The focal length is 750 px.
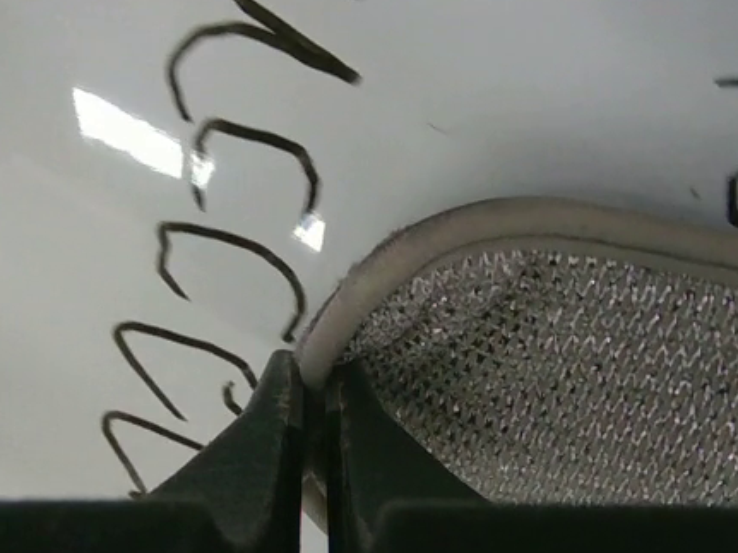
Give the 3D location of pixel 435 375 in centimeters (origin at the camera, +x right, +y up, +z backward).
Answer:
(1.2, -1.8, -13.6)

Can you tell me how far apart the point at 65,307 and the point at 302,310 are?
0.053m

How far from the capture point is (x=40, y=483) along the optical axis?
7.25 inches

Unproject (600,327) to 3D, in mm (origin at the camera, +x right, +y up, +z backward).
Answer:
(39, -9, -127)

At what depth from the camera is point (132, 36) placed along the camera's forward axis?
0.132 metres

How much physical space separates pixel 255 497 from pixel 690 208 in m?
0.095

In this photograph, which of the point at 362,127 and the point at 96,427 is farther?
the point at 96,427

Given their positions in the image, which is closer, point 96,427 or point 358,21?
point 358,21

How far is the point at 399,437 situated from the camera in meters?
0.097

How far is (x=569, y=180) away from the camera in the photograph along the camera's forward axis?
133 millimetres

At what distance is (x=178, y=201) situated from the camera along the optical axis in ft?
0.473

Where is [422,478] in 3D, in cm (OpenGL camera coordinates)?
(0.6, -2.3, -8.3)

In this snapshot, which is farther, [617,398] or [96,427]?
[96,427]

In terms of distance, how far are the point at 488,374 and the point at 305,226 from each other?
1.73 inches

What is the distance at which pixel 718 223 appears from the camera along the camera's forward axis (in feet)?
0.436

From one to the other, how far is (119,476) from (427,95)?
118mm

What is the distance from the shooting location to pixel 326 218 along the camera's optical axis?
0.465ft

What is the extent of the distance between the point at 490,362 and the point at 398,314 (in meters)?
0.018

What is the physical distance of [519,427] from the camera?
0.137 m

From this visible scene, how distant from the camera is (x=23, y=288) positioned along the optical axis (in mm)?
158
